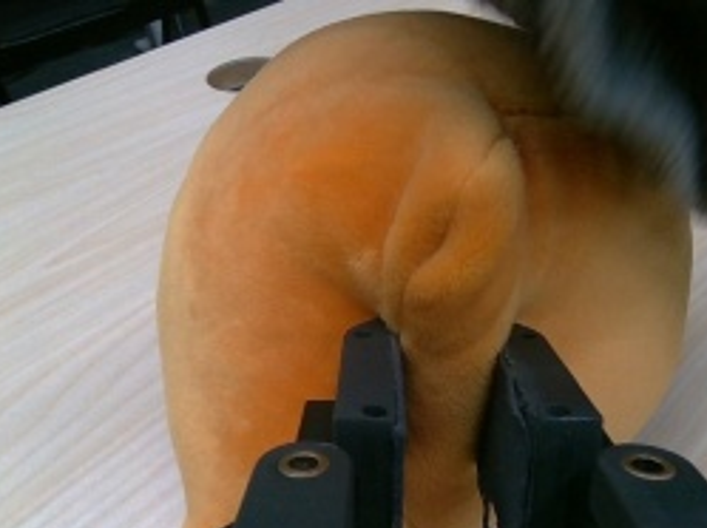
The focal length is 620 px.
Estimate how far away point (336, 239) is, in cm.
9.7
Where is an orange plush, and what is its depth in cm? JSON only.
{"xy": [404, 197], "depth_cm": 9.1}
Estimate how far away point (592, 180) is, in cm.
10.8
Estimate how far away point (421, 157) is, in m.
0.090
